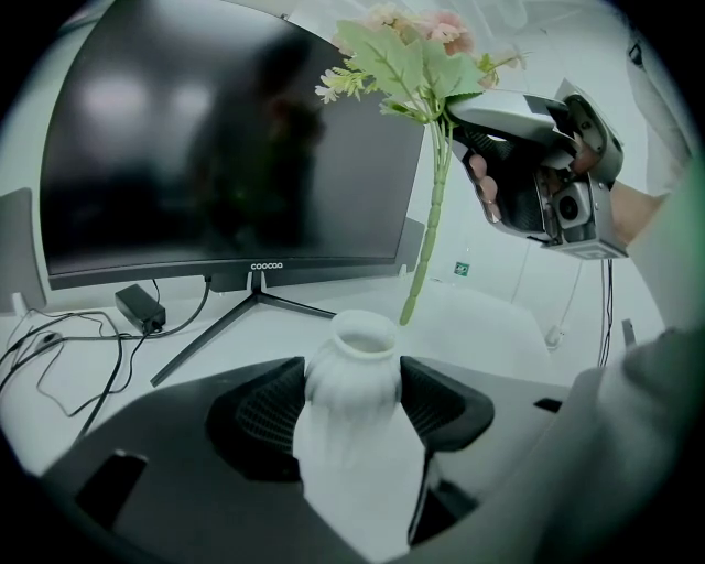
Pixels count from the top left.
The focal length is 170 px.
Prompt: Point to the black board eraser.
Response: not in the image

